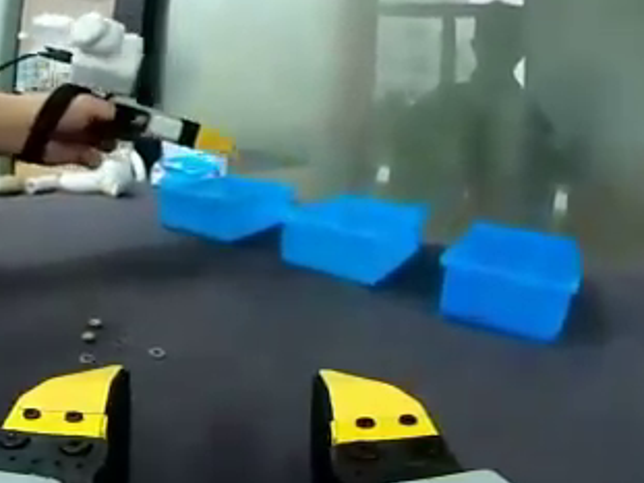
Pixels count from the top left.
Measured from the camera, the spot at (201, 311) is 32.4 centimetres away.
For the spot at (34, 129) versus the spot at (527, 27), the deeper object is the spot at (527, 27).
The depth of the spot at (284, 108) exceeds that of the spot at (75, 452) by 69.9 centimetres.
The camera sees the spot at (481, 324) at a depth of 34.8 centimetres.
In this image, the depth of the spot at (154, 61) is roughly 89.4 centimetres.
